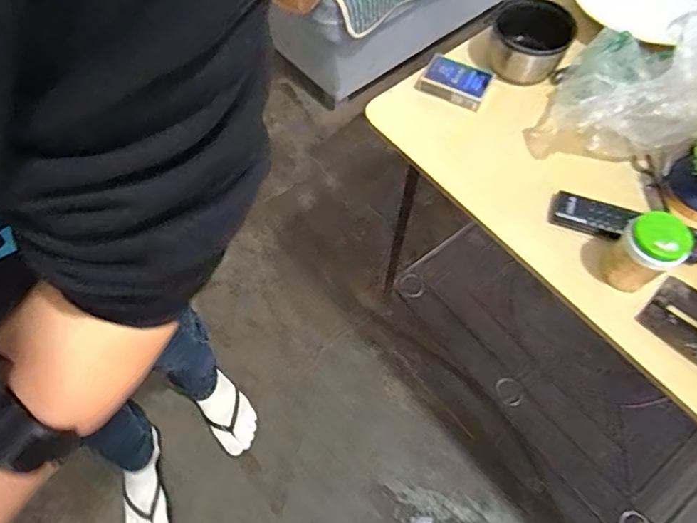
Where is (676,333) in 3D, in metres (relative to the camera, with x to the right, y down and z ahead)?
(0.339, 0.075, 0.556)

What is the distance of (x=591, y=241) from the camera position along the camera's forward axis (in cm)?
61.1

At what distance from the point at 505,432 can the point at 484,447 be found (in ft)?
0.18

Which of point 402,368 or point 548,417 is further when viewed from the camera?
point 402,368

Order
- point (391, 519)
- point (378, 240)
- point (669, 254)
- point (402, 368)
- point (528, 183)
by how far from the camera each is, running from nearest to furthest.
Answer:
1. point (669, 254)
2. point (528, 183)
3. point (391, 519)
4. point (402, 368)
5. point (378, 240)

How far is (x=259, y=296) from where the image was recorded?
49.49 inches

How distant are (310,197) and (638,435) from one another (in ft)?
2.99

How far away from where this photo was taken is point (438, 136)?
2.237 feet

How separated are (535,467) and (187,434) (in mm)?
723

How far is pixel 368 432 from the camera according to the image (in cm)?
112.3

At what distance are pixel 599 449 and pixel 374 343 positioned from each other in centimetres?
49.6

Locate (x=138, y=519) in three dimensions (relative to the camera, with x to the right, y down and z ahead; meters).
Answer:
(-0.403, 0.493, 0.975)

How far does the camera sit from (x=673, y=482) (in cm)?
99.3

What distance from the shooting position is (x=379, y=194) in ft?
4.55

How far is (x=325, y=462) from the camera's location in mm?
1095

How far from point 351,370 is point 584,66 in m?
0.78

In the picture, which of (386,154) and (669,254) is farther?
(386,154)

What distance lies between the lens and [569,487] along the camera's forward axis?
40.42 inches

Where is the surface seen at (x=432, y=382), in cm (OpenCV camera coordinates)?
(18.5, 26.9, 116.1)

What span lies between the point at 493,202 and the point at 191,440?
82.2cm

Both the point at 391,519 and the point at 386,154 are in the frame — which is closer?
the point at 391,519

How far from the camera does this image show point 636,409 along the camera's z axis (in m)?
1.06

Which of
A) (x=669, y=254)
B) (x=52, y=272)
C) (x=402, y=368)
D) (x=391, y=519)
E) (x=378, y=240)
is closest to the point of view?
(x=52, y=272)
